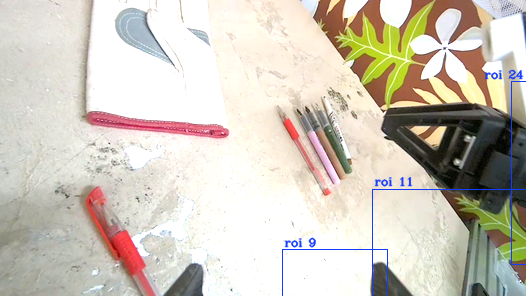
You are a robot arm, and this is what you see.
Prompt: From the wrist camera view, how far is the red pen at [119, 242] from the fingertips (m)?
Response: 0.148 m

